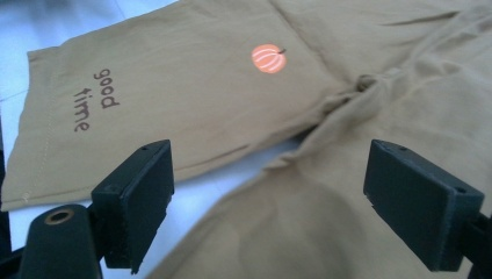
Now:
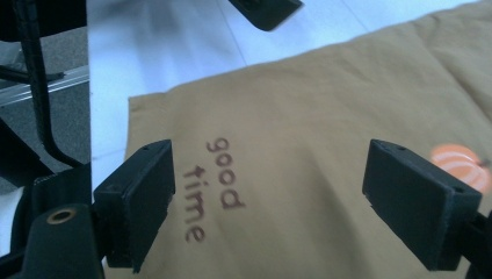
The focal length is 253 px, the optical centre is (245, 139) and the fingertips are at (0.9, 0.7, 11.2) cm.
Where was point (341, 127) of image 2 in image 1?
[193, 48]
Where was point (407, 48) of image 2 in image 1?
out of view
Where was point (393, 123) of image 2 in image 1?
[229, 40]
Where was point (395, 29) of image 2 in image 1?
out of view
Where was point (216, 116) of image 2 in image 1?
[101, 56]
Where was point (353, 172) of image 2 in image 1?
[199, 73]
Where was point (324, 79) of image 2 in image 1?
[183, 21]
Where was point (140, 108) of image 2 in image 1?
[38, 58]
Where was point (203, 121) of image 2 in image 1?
[90, 60]
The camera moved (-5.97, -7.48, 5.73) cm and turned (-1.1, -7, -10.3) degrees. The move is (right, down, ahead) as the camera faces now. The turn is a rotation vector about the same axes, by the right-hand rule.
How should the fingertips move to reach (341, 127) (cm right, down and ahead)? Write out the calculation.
Match in image 1: (193, 48)
Lens distortion: small
Without the rotation = (193, 48) rotated by (1.1, 7, 10.3) degrees = (241, 39)
Parallax in x = 241 - 341 = -100 px
Pixels from centre = 241 - 245 = -4 px
Depth = (focal length · move right - pixels from centre · move ahead) / parallax = (253 · (-5.97) - (-4) · 5.73) / (-100) = (-1510.41 - (-22.92)) / (-100) = -1487.49 / (-100) = 14.9 cm
Right of the camera = (x - centre x) · depth / focal length = (341 - 245) · 14.9 / 253 = 5.7 cm
Down from the camera = (y - centre y) · depth / focal length = (127 - 139) · 14.9 / 253 = -0.7 cm
From the fingertips = (right, down, depth) - fingertips = (5.7, -0.7, 14.9) - (0.9, 0.7, 11.2) = (4.8, -1.4, 3.7) cm
Would the fingertips close on that exact spot? no
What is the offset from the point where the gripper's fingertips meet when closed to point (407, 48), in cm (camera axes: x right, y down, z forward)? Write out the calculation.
Match in image 1: out of view, so can't triangulate
Depth by eye ≈ 17.2 cm
Right of the camera ≈ 11.2 cm
Down from the camera ≈ -6.2 cm
From the fingertips = (right, down, depth) - fingertips = (11.2, -6.2, 17.2) - (0.9, 0.7, 11.2) = (10.3, -6.9, 6.0) cm
Would the fingertips close on that exact spot? no
